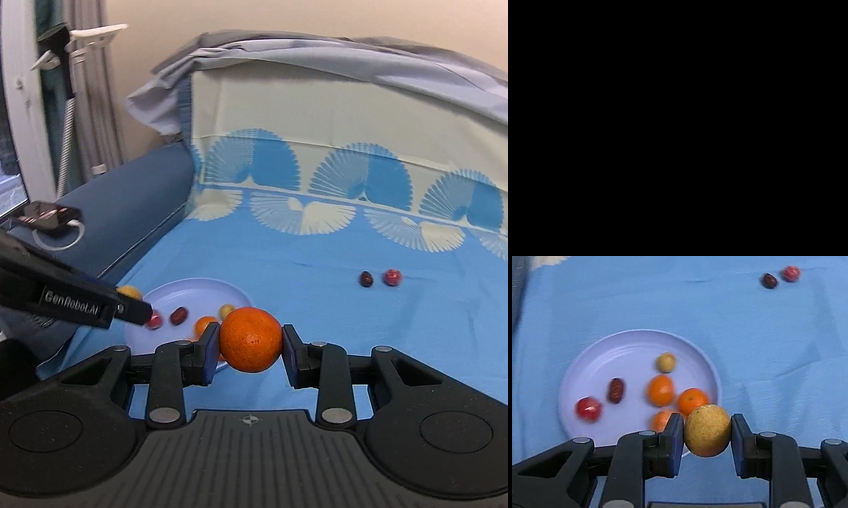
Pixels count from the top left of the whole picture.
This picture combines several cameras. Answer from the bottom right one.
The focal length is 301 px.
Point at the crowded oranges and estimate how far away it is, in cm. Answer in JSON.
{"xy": [661, 389], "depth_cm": 35.4}
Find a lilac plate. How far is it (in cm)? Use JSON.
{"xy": [604, 356], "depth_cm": 40.1}
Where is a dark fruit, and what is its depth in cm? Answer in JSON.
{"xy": [769, 280], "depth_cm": 52.8}
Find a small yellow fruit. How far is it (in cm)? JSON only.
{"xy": [707, 430], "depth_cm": 13.3}
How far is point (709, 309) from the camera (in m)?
0.491
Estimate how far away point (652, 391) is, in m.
0.355
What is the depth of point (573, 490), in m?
0.069
